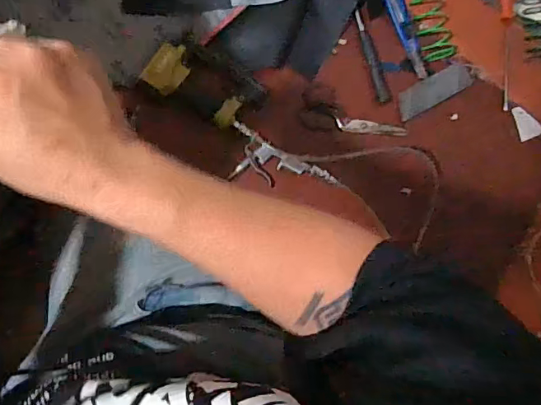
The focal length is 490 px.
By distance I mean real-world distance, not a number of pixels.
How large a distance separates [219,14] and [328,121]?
26.1cm

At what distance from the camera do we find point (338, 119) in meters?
0.853

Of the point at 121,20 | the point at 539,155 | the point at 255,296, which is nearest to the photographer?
the point at 255,296

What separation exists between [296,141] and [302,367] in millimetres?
569

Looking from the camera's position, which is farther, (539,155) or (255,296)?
(539,155)

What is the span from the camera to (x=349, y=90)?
86.0cm

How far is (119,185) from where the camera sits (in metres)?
0.290

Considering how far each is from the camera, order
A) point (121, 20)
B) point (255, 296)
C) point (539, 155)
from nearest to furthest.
point (255, 296) < point (121, 20) < point (539, 155)

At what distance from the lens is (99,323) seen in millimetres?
506

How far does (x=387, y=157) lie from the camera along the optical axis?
0.852 metres

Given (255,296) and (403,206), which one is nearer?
(255,296)

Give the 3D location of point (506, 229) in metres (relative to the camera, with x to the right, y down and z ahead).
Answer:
(0.412, 0.046, 0.873)

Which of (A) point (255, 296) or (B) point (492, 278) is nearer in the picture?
(A) point (255, 296)

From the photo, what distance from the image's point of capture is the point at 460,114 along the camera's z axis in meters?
0.880

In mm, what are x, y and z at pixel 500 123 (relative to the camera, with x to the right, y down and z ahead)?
(418, -145, 898)

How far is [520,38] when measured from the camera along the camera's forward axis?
3.040ft

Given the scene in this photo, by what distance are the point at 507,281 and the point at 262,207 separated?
670 mm

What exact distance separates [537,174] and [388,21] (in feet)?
1.282

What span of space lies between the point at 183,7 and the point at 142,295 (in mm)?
513

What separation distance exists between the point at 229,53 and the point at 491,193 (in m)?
0.523

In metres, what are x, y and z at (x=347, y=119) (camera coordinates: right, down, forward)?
(0.134, -0.146, 0.855)

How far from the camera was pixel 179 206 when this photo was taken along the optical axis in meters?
0.305

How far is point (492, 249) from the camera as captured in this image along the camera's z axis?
2.846ft
